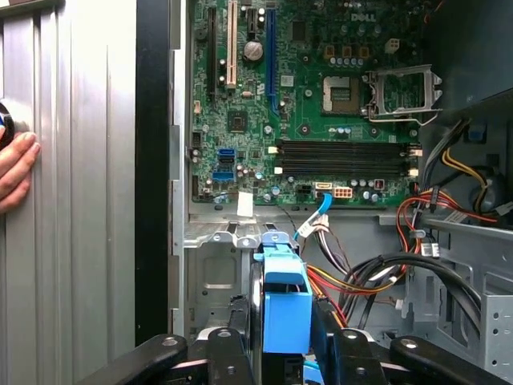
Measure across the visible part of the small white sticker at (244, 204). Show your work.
Real span ≈ 2.2 cm
Opposite edges: (244, 192), (244, 216)
Span in the image = 216 - 192 = 24 px
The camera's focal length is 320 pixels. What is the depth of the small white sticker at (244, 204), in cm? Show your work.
Distance from the camera = focal length · real span / span in the image = 320 · 2.2 / 24 = 29.3 cm
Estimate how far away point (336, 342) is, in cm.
10.4
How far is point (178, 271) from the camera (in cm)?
18.6
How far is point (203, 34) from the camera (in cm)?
32.7
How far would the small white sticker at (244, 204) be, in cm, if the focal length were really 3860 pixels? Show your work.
Distance from the camera = focal length · real span / span in the image = 3860 · 2.2 / 24 = 353.8 cm
